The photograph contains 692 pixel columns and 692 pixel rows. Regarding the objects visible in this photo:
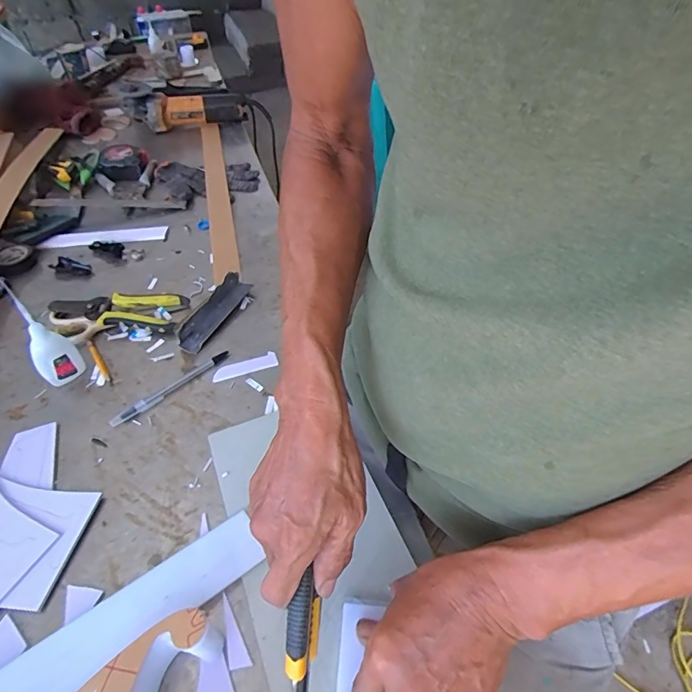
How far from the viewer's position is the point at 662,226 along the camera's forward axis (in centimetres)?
17.1

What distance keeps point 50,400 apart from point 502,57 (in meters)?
0.56

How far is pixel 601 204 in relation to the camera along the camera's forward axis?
0.18 m

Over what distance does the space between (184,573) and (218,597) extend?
0.04m

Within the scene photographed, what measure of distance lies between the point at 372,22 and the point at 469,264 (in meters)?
0.12

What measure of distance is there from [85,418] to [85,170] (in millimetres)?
617

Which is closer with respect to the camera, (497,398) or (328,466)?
(497,398)

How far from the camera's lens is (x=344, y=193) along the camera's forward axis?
0.37 metres

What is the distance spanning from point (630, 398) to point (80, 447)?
1.624 feet

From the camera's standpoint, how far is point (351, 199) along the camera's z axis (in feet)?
1.23

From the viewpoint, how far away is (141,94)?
1.02m

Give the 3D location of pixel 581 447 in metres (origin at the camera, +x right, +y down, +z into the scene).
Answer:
(0.123, 0.053, 0.241)

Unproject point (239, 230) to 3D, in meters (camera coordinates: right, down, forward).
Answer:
(-0.176, -0.191, 0.766)

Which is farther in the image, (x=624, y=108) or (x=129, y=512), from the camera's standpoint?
(x=129, y=512)

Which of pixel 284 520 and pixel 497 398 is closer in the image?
pixel 497 398

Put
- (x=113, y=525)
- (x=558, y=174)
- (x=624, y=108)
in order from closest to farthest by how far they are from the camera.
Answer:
(x=624, y=108)
(x=558, y=174)
(x=113, y=525)

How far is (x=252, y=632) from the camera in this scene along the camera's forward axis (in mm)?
362

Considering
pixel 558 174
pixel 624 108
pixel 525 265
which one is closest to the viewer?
pixel 624 108

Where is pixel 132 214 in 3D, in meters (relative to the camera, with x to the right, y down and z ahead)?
(-0.376, -0.231, 0.813)

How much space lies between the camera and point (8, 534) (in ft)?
1.36

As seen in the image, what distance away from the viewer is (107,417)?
50.7 cm

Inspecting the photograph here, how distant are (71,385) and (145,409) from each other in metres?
0.11

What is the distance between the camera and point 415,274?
291 mm
